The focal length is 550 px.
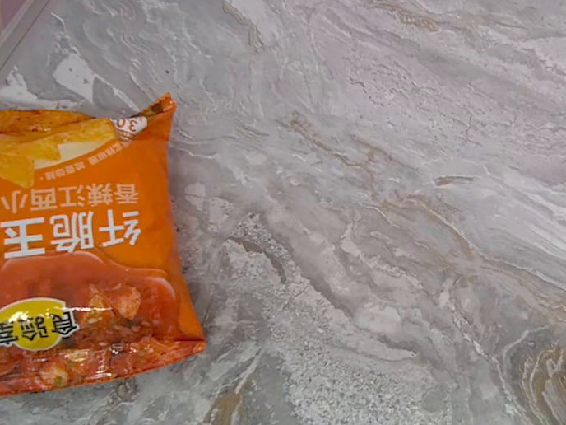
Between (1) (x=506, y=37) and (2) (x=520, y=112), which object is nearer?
(2) (x=520, y=112)

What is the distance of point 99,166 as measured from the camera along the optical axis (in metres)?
0.296

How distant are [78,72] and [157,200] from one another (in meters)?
0.131

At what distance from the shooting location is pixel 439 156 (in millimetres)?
332

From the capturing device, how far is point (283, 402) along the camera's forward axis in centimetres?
27.6

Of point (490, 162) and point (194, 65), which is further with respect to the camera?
point (194, 65)

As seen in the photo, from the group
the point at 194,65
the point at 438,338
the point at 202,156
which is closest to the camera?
the point at 438,338

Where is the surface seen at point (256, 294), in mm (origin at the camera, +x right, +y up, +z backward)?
(-11, -41, -305)

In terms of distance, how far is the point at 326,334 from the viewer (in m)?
0.289

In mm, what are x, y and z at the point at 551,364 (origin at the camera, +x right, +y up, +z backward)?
(139, -75, -262)

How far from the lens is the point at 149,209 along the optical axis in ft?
0.968

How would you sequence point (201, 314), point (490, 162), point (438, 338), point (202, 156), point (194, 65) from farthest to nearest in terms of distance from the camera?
point (194, 65), point (202, 156), point (490, 162), point (201, 314), point (438, 338)

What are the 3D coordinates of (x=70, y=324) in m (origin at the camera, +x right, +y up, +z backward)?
(-0.087, -0.047, -0.277)

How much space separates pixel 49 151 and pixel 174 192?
6.5 centimetres

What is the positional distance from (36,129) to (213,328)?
122 millimetres

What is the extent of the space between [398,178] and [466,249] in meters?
0.058

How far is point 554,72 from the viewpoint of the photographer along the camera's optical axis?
0.353 meters

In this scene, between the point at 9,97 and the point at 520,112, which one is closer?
the point at 520,112

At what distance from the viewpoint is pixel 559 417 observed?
0.819 feet

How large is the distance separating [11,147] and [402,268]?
19.1 centimetres

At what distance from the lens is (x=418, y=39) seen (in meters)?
0.378

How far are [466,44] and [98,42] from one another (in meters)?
0.236

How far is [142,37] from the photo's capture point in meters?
0.401
